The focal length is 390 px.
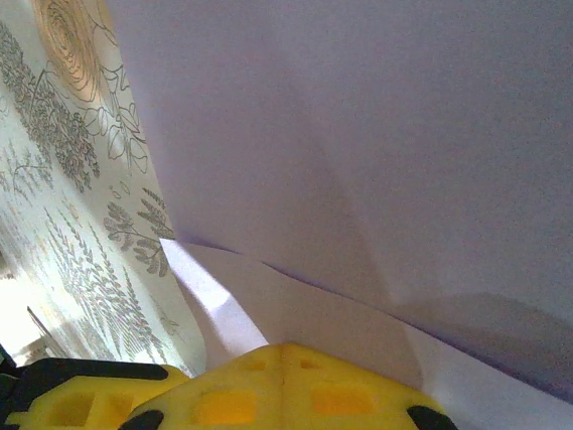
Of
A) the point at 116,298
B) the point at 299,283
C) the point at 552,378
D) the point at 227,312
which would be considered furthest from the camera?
the point at 116,298

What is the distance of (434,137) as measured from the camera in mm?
48

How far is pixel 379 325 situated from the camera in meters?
0.07

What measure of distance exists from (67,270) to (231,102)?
221 millimetres

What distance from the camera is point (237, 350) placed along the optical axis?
0.367 ft

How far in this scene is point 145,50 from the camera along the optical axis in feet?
0.28

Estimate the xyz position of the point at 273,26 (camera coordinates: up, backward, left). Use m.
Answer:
(0.028, -0.058, 0.002)

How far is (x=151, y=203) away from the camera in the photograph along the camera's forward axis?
0.375ft

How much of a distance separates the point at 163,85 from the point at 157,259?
6.4cm

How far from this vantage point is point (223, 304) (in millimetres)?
106

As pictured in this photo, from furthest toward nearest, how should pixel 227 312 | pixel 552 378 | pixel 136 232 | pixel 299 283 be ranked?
pixel 136 232 → pixel 227 312 → pixel 299 283 → pixel 552 378

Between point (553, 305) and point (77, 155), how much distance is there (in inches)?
5.86

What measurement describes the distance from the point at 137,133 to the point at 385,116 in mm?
73

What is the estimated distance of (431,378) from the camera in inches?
2.51

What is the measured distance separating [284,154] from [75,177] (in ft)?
0.40

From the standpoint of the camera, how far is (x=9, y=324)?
602 mm

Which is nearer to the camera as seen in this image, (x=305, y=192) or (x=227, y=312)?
(x=305, y=192)

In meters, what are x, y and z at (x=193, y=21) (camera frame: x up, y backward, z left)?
(0.035, -0.069, 0.017)

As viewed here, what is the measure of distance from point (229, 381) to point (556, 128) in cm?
6.3

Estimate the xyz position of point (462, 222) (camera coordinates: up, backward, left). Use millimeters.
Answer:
(-1, -50, -22)

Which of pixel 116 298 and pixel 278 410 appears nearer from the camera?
pixel 278 410

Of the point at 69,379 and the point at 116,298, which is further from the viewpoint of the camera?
the point at 116,298

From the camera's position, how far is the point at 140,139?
0.10m
